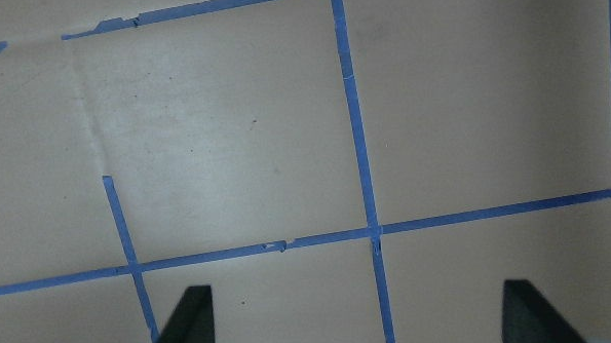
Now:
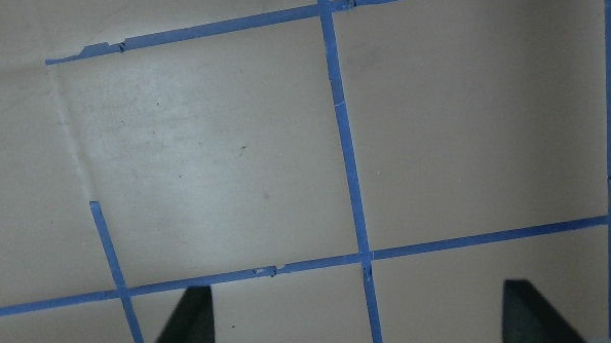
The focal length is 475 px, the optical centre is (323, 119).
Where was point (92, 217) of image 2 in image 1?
[105, 192]
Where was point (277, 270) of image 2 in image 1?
[287, 245]
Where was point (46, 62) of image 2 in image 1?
[62, 37]
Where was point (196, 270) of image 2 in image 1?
[206, 245]
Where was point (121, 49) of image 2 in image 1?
[135, 24]
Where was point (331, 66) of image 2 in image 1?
[340, 39]
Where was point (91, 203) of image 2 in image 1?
[104, 178]
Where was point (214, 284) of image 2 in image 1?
[224, 260]
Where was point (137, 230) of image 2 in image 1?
[148, 205]
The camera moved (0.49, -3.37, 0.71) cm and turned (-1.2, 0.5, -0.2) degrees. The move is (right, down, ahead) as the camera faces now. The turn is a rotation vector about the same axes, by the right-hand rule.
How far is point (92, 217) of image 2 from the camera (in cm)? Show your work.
In image 1: (105, 192)
Lens distortion: small
Without the rotation = (105, 192) rotated by (1.2, -0.5, 0.2) degrees = (100, 181)
Shift in y = 181 - 217 = -36 px
Pixels from centre = 181 - 119 = 62 px
Depth = (focal length * move down - pixels from centre * move ahead) / shift = (475 * (-3.37) - 62 * 0.71) / (-36) = (-1600.75 - 44.02) / (-36) = -1644.77 / (-36) = 45.7 cm
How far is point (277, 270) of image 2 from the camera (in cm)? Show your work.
In image 1: (287, 245)
Lens distortion: small
Without the rotation = (287, 245) rotated by (1.2, -0.5, 0.2) degrees = (283, 234)
Shift in y = 234 - 270 = -36 px
Pixels from centre = 234 - 119 = 115 px
Depth = (focal length * move down - pixels from centre * move ahead) / shift = (475 * (-3.37) - 115 * 0.71) / (-36) = (-1600.75 - 81.65) / (-36) = -1682.4 / (-36) = 46.7 cm
